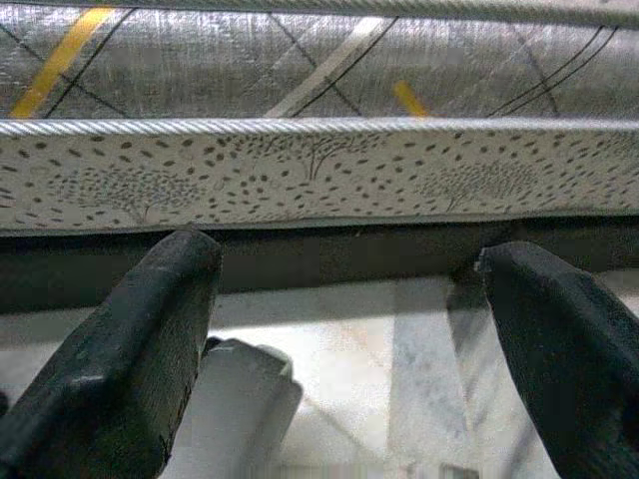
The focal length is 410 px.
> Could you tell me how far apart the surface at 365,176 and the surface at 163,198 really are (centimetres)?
The distance is about 16.4 centimetres.
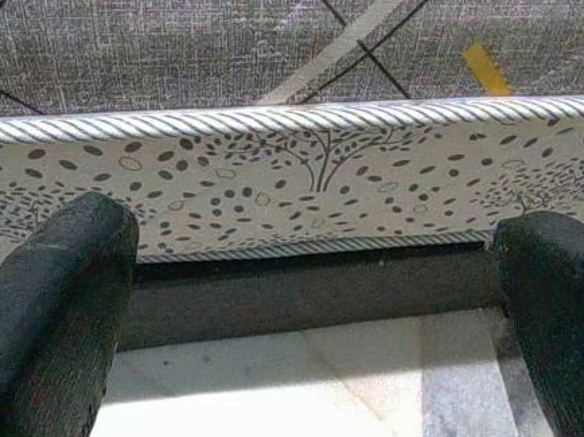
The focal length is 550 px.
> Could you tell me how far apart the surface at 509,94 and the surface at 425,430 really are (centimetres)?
The distance is about 39.4 centimetres.
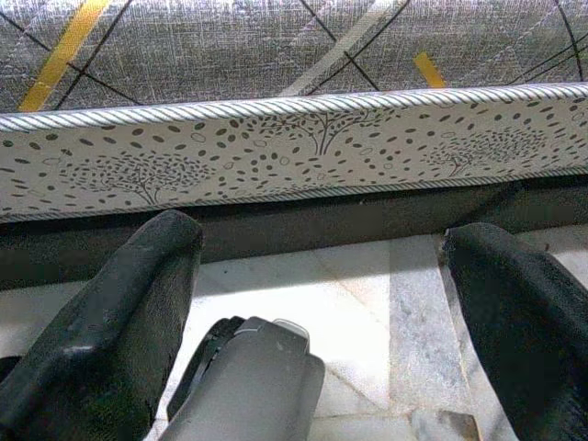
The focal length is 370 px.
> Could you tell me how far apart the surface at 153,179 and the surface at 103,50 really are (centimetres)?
The distance is about 11.5 centimetres.
